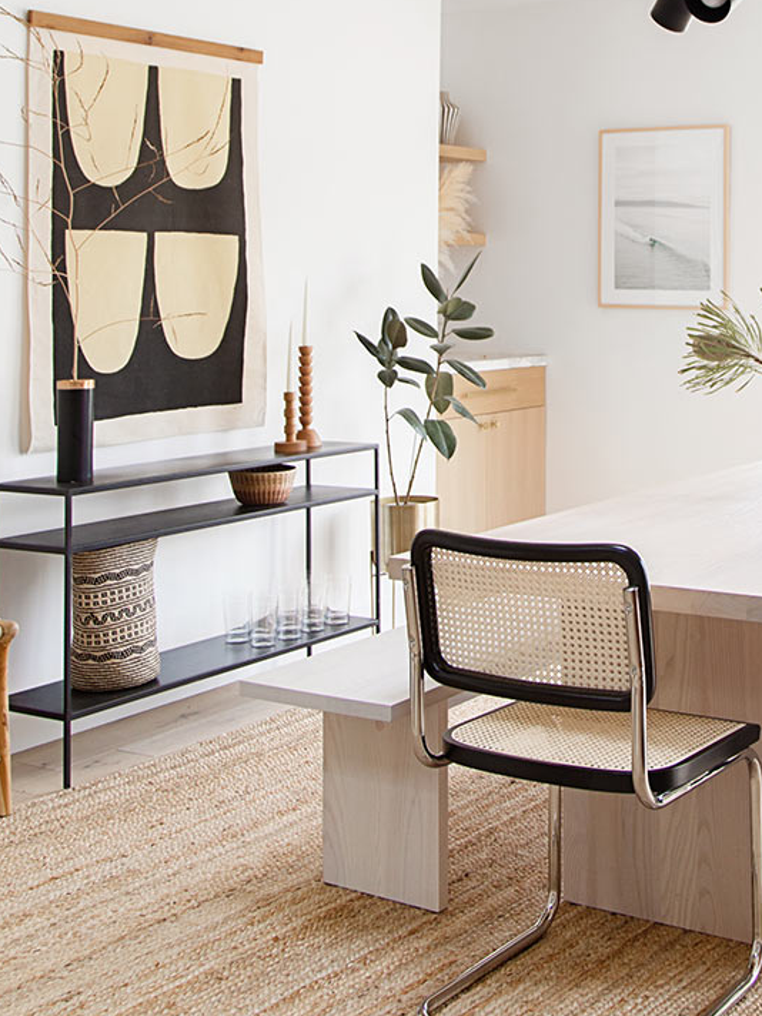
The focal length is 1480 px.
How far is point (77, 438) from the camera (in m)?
3.805
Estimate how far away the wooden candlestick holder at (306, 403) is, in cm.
464.8
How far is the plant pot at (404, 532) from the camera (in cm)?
507.8
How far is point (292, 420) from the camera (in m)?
4.625
